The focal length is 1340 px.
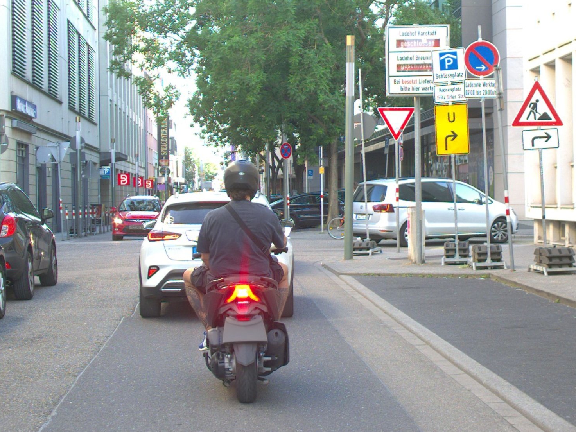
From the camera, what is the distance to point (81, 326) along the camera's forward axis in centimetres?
1496

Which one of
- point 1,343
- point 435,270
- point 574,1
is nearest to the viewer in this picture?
point 1,343

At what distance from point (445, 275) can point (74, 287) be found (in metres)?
5.99

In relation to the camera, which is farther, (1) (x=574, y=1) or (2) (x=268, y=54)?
(2) (x=268, y=54)

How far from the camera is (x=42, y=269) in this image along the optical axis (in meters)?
19.0

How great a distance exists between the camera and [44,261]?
19070mm

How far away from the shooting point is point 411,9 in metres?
43.7

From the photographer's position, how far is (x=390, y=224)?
1286 inches

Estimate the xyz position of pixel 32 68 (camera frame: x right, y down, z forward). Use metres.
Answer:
(-8.99, -5.16, 47.10)

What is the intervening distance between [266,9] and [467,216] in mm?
11266

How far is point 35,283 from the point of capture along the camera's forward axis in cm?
1837

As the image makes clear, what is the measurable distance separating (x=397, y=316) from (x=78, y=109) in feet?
152

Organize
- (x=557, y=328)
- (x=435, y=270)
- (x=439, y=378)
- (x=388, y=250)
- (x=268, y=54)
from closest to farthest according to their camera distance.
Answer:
(x=439, y=378) < (x=557, y=328) < (x=435, y=270) < (x=388, y=250) < (x=268, y=54)

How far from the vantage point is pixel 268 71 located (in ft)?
138

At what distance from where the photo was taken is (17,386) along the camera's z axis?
34.4 feet

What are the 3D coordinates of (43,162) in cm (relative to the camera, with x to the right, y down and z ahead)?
(-899, -194, 4920)

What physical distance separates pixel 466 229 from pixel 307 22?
12.5 meters

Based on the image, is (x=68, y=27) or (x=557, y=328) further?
(x=68, y=27)

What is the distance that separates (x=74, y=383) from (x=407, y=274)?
12.6 metres

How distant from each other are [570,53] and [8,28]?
22439 mm

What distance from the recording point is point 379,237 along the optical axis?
29516mm

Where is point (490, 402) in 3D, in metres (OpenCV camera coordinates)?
(1.49, 1.36, 9.87)

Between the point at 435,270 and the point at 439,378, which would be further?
the point at 435,270
